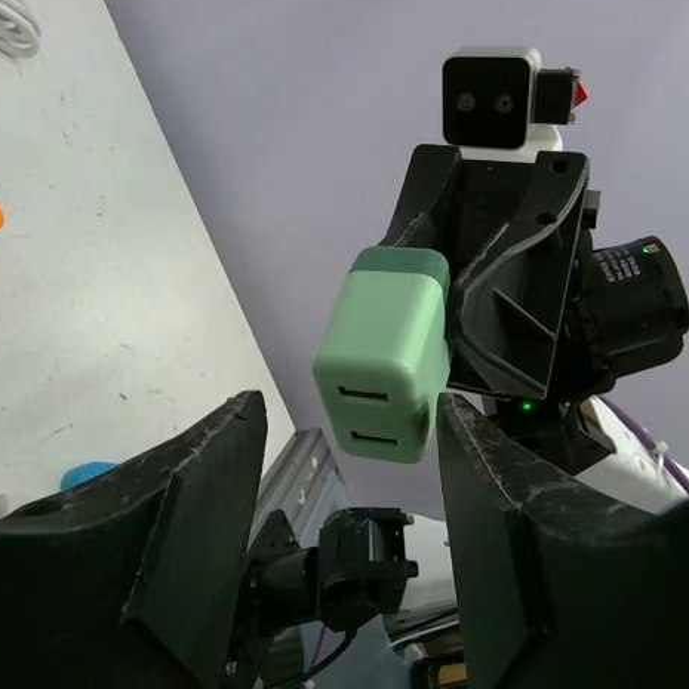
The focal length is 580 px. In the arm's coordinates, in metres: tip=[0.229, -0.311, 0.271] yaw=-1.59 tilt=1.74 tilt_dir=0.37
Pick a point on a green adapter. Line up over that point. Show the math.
Green adapter: at (383, 359)
Spot straight below the gripper: (348, 404)
Gap right in the picture: about -0.013 m (measured in the arm's xy plane; from this camera angle, the point appears right of the landing spot)
Gap up in the picture: about -0.009 m (measured in the arm's xy plane; from this camera angle, the point appears above the landing spot)
Picture right, in the arm's axes = (cos(yaw), sin(yaw)) = (cos(-1.59), sin(-1.59)) = (-0.019, -1.000)
Picture up, in the arm's axes = (-sin(yaw), cos(yaw)) = (1.000, -0.019)
Move = gap right * picture right + gap up * picture up = -0.013 * (-0.019, -1.000) + (-0.009) * (1.000, -0.019) = (-0.009, 0.013) m
New position = tip + move = (0.229, -0.311) + (-0.009, 0.013) = (0.220, -0.298) m
Length of the move = sqrt((-0.009)^2 + 0.013^2) = 0.016 m
Lined up before moving (within 0.02 m)? 0.016 < 0.02, so yes
